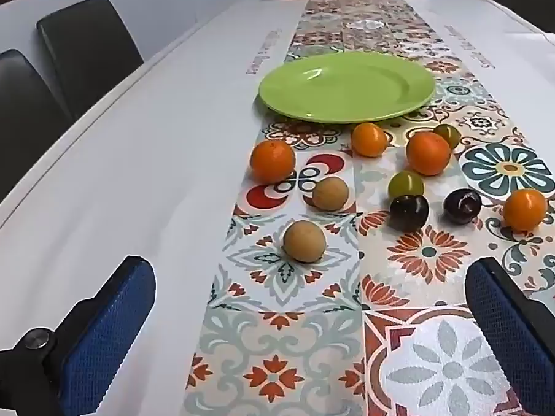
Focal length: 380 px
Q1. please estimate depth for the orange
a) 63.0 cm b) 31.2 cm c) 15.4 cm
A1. b

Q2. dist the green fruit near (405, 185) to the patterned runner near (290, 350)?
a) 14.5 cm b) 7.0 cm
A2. a

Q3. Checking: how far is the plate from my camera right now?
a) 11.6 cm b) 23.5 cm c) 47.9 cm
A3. c

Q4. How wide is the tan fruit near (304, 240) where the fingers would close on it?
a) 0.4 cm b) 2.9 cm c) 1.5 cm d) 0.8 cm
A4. b

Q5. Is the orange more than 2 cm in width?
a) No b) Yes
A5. b

